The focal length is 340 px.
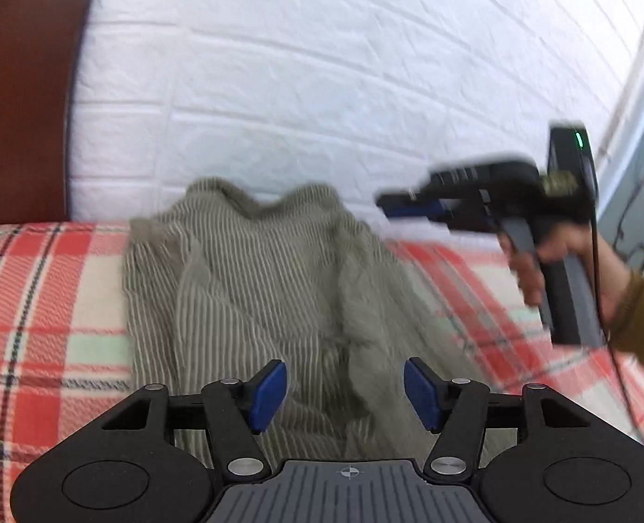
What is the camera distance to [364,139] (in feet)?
1.180

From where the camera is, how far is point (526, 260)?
241 millimetres

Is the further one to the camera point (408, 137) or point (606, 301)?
point (408, 137)

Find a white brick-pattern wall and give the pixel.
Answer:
(334, 86)

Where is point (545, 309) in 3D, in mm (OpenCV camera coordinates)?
(175, 36, 228)

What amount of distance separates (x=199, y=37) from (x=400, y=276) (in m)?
0.274

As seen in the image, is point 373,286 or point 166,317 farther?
point 373,286

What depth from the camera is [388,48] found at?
300 millimetres

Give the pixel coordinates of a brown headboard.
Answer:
(20, 100)

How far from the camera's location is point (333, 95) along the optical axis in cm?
31.9

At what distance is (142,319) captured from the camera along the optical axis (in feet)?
0.637

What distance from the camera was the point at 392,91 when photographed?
0.333m

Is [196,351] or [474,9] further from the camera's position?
[474,9]

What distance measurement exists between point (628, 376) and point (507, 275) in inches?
9.58

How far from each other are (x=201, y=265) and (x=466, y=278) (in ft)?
0.959

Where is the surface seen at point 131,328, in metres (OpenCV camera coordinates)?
(-0.119, 0.040, 0.189)

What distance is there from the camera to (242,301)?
234 millimetres

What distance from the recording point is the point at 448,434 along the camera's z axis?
0.067m

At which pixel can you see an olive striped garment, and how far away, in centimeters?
(250,285), 25.0 centimeters

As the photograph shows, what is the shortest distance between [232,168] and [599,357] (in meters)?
0.506
